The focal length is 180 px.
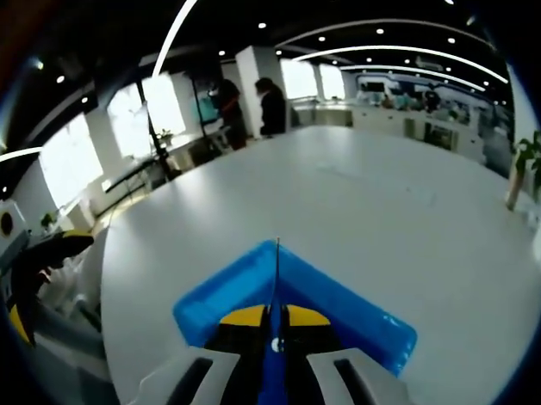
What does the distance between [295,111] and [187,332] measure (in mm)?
1706

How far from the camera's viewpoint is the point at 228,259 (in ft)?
0.804

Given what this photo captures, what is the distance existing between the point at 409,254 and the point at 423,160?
1.478ft

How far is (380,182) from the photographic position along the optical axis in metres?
0.350

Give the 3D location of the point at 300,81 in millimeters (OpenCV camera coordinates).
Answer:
(761, -3255, 4035)

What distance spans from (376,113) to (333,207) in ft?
7.442

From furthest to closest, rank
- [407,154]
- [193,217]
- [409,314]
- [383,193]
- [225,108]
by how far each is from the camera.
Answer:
1. [225,108]
2. [407,154]
3. [193,217]
4. [383,193]
5. [409,314]

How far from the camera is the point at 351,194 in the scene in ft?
1.074

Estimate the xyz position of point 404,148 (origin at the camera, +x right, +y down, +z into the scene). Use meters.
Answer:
(0.506, -0.219, 0.537)

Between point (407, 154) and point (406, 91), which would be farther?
point (406, 91)

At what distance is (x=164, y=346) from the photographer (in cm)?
13.3

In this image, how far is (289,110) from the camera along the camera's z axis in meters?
1.411

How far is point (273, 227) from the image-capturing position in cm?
28.8

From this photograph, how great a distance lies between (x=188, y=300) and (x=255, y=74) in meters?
3.700

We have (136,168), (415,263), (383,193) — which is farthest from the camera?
(136,168)

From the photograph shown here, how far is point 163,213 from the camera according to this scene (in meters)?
0.415

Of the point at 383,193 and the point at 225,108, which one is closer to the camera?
the point at 383,193

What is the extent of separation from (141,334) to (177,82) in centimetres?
420.4

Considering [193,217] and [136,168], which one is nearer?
[193,217]

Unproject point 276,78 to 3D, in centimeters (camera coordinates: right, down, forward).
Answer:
(9.8, -252.1, 307.5)

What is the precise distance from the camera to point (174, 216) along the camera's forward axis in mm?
388

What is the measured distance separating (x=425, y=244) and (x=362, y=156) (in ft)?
1.216

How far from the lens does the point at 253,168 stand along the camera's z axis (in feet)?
1.798
